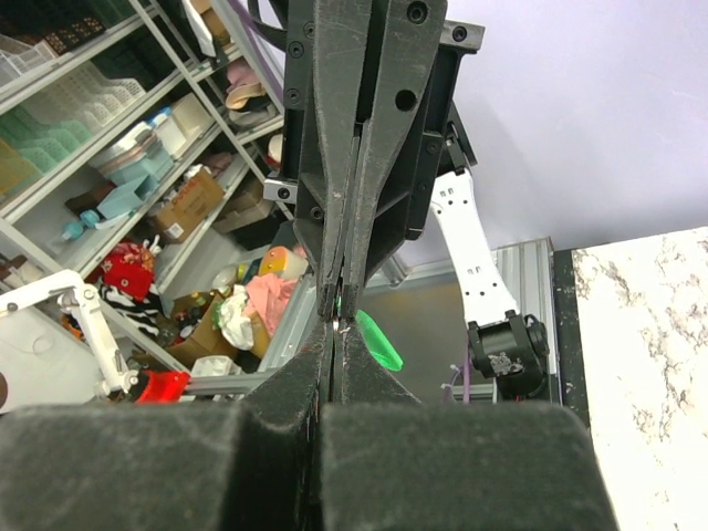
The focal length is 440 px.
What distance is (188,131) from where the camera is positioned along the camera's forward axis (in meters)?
2.36

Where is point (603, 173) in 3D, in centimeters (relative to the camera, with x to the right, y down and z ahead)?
(38.0, -14.6, 66.5)

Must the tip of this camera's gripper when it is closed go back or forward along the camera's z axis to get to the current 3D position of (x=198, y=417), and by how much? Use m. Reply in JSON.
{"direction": "back", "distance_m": 0.116}

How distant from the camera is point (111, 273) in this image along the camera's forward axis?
1.81 meters

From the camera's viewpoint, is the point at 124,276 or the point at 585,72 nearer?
the point at 585,72

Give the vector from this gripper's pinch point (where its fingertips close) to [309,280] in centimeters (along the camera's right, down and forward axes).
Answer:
(-11.1, 1.1, 92.1)

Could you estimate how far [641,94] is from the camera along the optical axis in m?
0.57

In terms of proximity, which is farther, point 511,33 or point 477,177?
point 477,177

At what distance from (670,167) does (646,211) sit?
0.08m

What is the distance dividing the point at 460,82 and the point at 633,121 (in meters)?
0.24

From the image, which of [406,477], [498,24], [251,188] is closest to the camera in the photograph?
[406,477]

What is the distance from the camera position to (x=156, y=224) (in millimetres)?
2097

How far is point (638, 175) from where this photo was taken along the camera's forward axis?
0.65 m

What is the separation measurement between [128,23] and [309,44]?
99.66 inches

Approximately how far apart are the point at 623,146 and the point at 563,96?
12.1cm

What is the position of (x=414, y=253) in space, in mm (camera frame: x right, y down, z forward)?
(117, -29, 888)

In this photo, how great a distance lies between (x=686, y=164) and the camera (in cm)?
62.2

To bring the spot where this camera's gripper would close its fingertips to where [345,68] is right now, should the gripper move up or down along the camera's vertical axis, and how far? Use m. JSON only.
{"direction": "up", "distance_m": 0.092}

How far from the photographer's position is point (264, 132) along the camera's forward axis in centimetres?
233.5

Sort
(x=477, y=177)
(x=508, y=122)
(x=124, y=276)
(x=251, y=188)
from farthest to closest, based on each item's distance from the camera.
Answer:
(x=251, y=188) → (x=124, y=276) → (x=477, y=177) → (x=508, y=122)

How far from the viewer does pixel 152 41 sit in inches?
91.64

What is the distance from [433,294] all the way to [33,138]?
1833 mm

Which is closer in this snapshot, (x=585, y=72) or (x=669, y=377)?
(x=669, y=377)

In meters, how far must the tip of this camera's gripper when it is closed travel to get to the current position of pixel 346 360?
0.05

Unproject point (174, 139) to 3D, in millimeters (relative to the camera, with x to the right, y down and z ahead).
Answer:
(-952, -667, 2248)

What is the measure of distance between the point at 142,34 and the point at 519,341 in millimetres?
2624

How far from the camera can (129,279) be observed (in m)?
1.83
